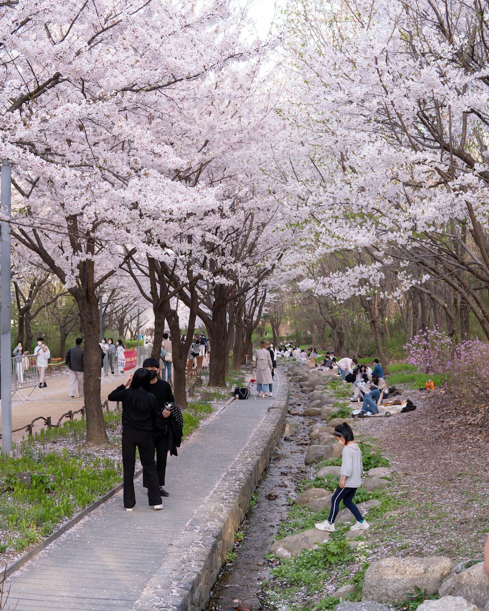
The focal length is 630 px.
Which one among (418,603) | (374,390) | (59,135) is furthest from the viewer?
(374,390)

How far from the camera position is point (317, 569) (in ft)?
23.2

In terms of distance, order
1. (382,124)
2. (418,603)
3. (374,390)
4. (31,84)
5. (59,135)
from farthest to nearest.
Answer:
(374,390), (382,124), (59,135), (31,84), (418,603)

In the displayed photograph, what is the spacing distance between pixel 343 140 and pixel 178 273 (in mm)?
9282

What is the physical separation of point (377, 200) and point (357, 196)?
79 cm

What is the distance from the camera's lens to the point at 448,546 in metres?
6.23

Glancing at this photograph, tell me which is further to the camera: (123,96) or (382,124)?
(382,124)

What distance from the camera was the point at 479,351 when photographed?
13.8m

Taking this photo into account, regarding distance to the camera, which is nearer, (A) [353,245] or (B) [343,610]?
(B) [343,610]

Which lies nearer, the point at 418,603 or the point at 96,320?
the point at 418,603

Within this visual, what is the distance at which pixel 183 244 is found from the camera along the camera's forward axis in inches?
552

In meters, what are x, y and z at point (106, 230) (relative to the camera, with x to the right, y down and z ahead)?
(-2.23, -1.21, 10.29)

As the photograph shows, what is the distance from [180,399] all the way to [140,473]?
6.39 m

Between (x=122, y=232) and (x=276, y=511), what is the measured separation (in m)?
5.10

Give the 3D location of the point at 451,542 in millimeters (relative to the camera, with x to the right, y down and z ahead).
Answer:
(2058, 2359, 6301)

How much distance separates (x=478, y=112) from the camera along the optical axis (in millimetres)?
10258

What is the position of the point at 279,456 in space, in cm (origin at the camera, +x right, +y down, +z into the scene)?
(81, 349, 1468)

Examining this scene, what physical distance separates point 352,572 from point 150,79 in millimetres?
7385

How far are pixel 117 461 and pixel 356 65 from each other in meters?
7.74

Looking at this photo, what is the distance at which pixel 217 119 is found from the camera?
46.0 feet

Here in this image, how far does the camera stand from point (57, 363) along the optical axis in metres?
29.0

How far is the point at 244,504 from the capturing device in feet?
31.6

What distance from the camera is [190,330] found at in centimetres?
1769
